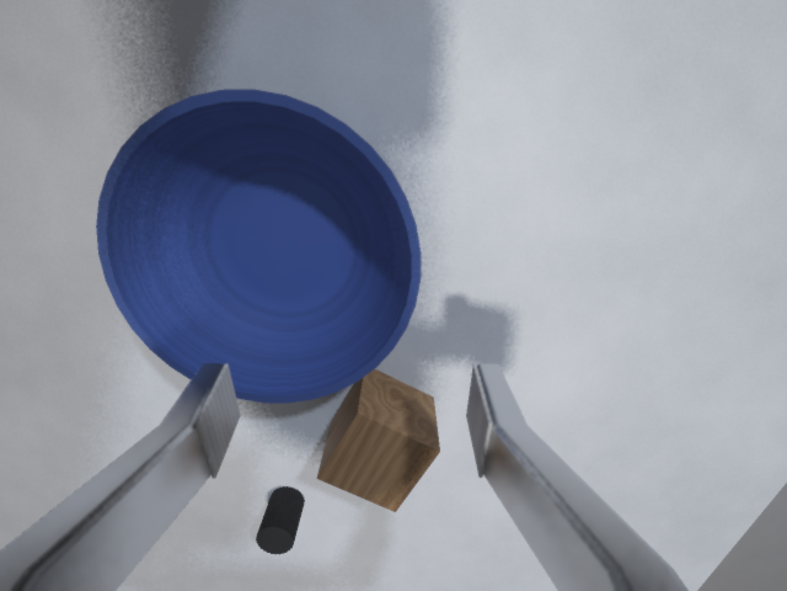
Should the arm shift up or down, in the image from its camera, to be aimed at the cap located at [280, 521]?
The gripper should go down.
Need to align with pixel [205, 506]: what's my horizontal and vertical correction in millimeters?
79 mm left and 106 mm down should do it.
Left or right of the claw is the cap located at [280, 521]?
I'd say left.
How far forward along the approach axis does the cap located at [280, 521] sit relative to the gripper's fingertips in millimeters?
Roughly 15 mm.
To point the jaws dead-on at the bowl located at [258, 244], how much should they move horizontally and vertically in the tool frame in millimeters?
Go 37 mm left and 25 mm up.
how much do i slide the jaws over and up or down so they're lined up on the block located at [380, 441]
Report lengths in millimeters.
8 mm right and 33 mm down to line up with the block located at [380, 441].
